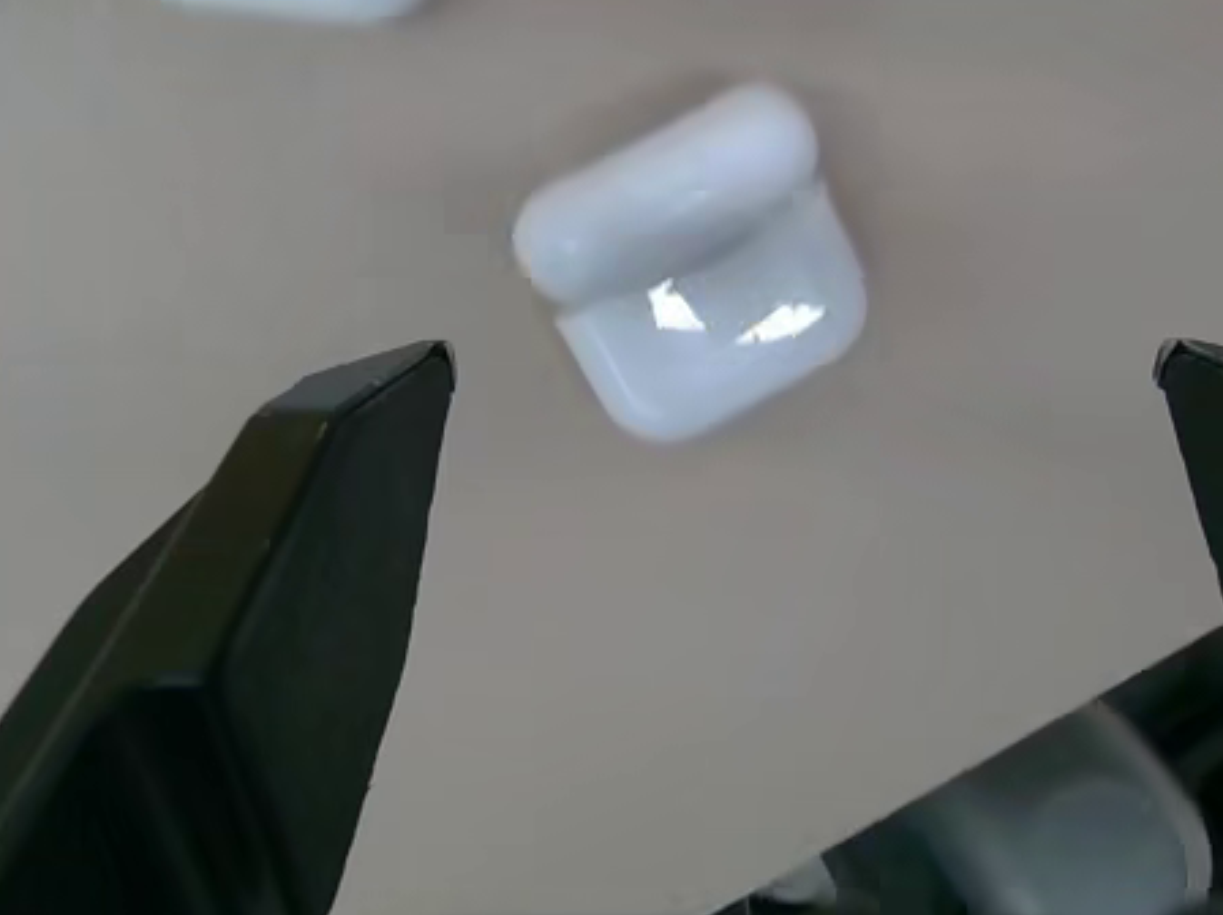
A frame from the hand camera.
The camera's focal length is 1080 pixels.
width of the white case in scene ... 1.9 inches
